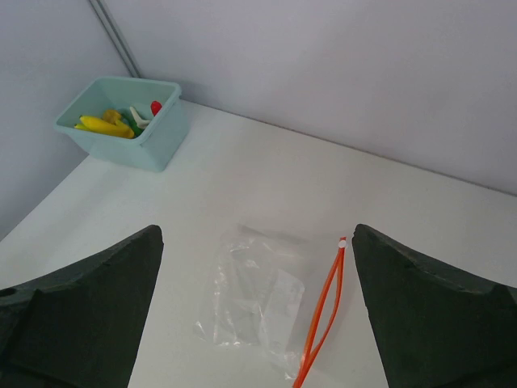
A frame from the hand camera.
Query: Does the teal bin seen at (x=149, y=151) have a width larger than 0.54 meters?
Result: No
Query: Toward which side of the image, left or right, must the teal bin seen at (x=149, y=151) move to be horizontally centred?
Result: Right
Query: what sideways direction should the yellow banana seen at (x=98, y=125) move in to be centred in the image horizontally?
Result: Right
